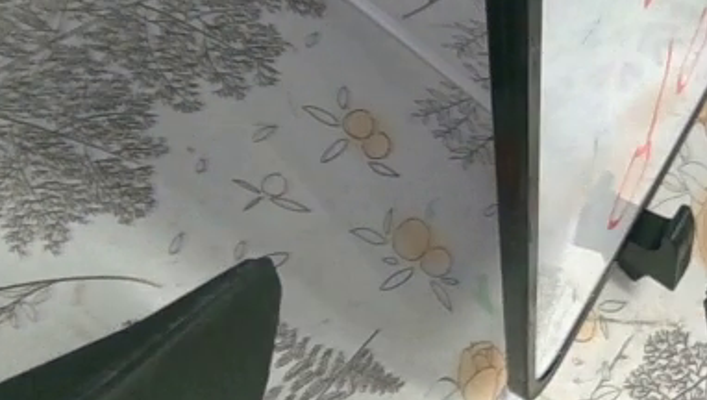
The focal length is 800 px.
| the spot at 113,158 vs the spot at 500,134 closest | spot at 500,134 |
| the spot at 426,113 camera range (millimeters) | 243 |
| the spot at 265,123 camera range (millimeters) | 226 |
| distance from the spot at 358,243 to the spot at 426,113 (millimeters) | 47 |
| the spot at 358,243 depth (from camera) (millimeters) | 225 |
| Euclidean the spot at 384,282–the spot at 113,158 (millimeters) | 76 |
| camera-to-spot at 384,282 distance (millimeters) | 225 |
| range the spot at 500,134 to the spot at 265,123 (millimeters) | 122 |
